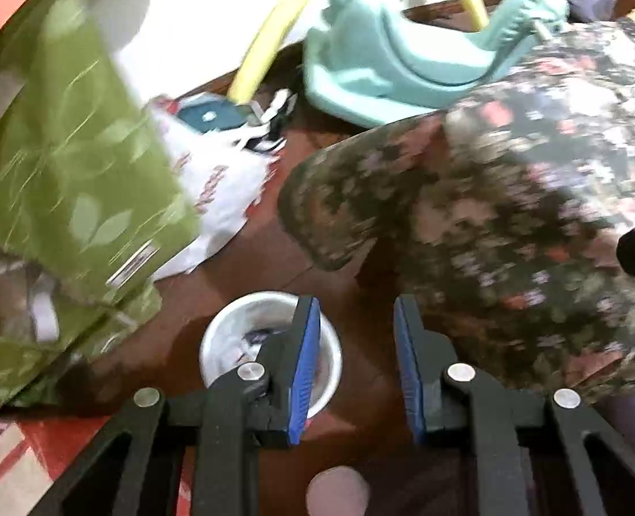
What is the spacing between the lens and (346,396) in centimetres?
61.6

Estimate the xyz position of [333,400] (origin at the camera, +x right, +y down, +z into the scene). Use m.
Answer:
(0.023, 0.266, 0.613)

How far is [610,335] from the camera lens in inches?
8.52

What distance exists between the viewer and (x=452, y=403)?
0.069 m

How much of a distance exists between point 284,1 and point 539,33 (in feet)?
1.849

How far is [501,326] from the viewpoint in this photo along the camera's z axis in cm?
30.7

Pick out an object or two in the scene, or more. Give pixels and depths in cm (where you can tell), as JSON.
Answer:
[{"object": "dark wooden floor", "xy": [297, 261]}, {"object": "green leaf-print bag", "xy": [91, 170], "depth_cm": 19.2}, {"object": "crumpled white plastic bag", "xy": [211, 193], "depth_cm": 56.9}, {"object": "flowered bedspread", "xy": [559, 204], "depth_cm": 21.0}]

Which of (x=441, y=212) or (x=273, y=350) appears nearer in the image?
(x=273, y=350)

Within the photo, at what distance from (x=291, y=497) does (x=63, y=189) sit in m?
0.618

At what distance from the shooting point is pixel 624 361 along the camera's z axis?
0.713 ft

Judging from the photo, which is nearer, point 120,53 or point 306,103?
point 120,53

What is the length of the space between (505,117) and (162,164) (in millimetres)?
279

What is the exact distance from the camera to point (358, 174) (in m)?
0.311

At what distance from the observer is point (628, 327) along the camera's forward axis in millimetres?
204

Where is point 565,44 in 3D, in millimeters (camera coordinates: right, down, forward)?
(314, -268, 302)

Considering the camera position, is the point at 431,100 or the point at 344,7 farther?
the point at 431,100

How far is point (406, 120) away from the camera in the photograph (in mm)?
261

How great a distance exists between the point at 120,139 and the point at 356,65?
0.596 metres
